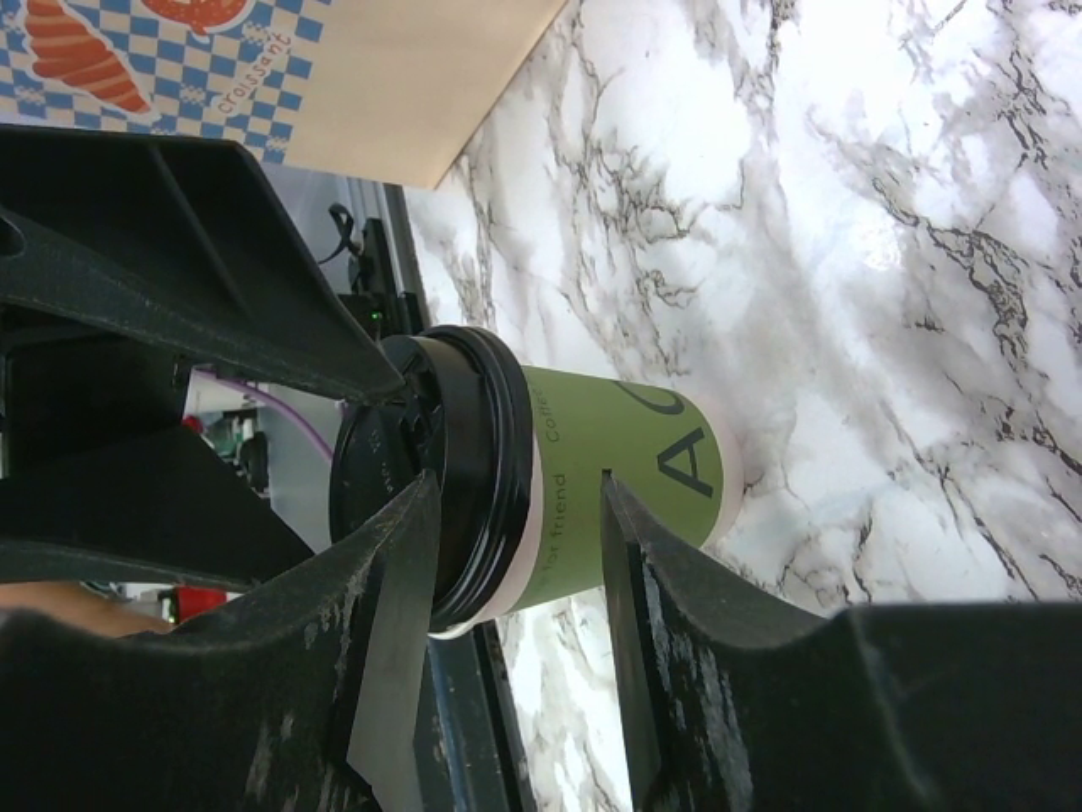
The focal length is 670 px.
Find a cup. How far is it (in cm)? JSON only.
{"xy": [516, 438], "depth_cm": 16.8}
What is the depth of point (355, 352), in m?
0.151
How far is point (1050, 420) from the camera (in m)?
0.161
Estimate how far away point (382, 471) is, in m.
0.197
